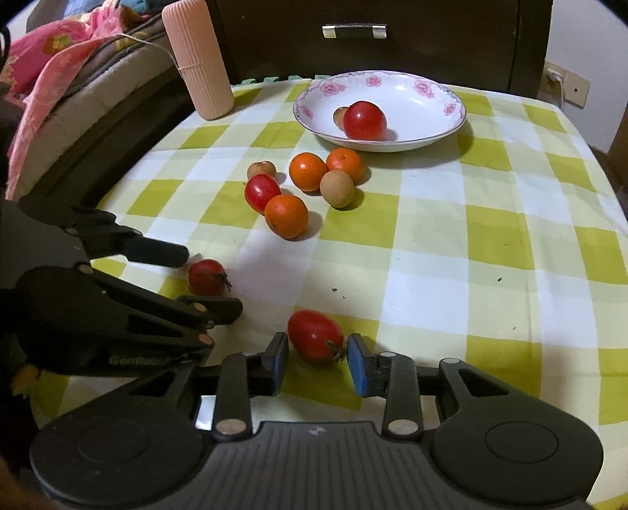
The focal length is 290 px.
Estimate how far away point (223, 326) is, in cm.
18.6
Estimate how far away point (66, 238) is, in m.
0.11
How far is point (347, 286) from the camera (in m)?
0.19
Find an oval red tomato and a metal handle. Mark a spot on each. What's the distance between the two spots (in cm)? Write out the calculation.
Oval red tomato: pixel (316, 335), depth ~ 13.6 cm
Metal handle: pixel (355, 30), depth ~ 29.1 cm
Difference across the image ~ 36.1 cm
Depth difference = 29.1 - 13.6 = 15.5 cm
Distance = sqrt(difference across the image**2 + depth difference**2) = sqrt(36.1**2 + 15.5**2) = 39.3 cm
